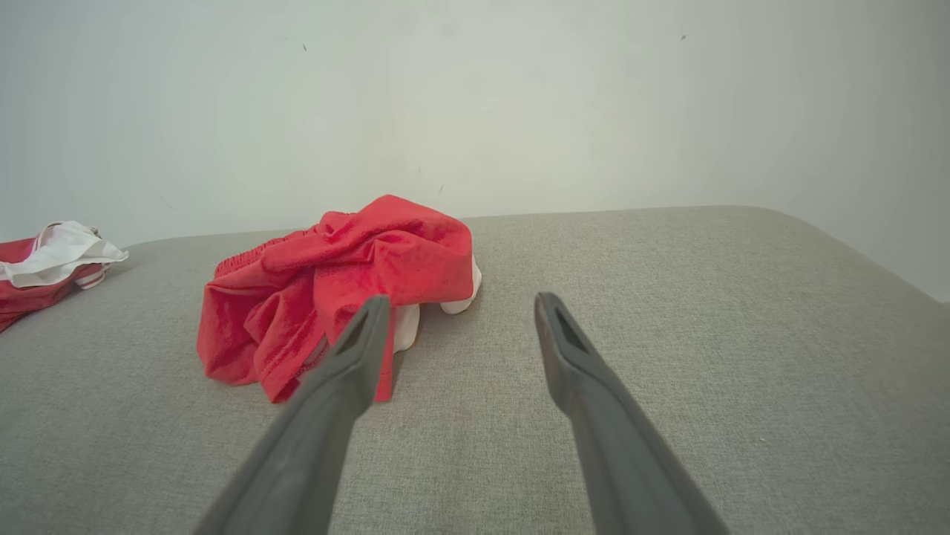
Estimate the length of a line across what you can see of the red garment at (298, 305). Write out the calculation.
True size: about 20.6 cm
Edges: (202, 359), (453, 219)
Size in pixels = sqrt((453 - 202)^2 + (359 - 219)^2) = 287 px
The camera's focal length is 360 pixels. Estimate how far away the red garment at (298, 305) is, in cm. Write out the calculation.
Distance from the camera = focal length * true size / size in pixels = 360 * 20.6 / 287 = 25.8 cm
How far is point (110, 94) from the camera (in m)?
0.653
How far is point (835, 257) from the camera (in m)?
0.344
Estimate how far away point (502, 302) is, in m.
0.309
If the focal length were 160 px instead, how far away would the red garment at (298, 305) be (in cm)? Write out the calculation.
Distance from the camera = focal length * true size / size in pixels = 160 * 20.6 / 287 = 11.5 cm
